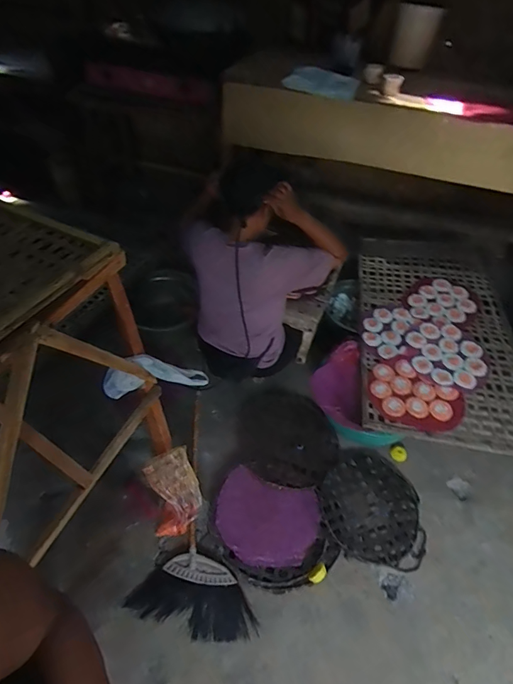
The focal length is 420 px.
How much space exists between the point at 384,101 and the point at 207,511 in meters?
1.661

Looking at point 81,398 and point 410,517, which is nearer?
point 410,517

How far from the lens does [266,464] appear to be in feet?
4.981

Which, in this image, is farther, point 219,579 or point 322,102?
point 322,102

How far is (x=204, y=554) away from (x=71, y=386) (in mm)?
1106

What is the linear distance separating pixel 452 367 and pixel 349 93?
43.96 inches

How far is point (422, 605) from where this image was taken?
4.156 feet

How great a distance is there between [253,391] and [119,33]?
6.420 feet

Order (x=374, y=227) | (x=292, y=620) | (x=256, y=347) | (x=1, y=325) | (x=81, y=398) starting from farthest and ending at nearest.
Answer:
(x=374, y=227), (x=81, y=398), (x=256, y=347), (x=292, y=620), (x=1, y=325)

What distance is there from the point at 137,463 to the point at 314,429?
2.202 ft

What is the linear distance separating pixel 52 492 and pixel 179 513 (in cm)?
44.8

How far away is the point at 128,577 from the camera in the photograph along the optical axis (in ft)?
4.181

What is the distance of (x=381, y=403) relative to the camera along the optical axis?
1.510m

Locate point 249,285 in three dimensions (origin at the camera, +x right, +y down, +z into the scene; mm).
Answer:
(-21, -183, 1375)

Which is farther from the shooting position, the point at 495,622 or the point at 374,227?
the point at 374,227

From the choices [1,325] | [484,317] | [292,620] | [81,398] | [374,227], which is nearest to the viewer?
[1,325]

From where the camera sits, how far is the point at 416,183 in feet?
6.665

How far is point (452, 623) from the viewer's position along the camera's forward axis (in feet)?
4.037

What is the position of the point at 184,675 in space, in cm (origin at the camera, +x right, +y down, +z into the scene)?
(-19.0, 88.1, 111.6)

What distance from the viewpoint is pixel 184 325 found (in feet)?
6.368

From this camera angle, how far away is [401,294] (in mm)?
1886

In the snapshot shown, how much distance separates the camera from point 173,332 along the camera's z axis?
1.936 meters

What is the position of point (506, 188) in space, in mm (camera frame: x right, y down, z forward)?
(1025, -631, 1733)
